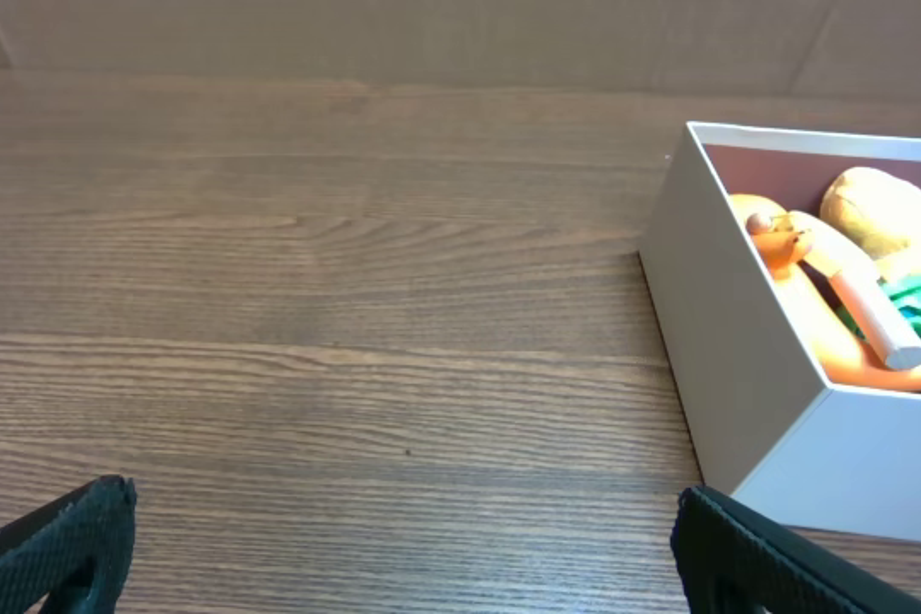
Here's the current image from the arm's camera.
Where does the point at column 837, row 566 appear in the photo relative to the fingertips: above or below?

below

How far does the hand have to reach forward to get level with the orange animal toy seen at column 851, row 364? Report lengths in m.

0.131

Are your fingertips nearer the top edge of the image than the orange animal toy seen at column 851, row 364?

no

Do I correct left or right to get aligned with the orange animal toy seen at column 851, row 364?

right

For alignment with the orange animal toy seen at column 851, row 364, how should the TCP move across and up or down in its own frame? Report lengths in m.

0.191 to the right, 0.053 down

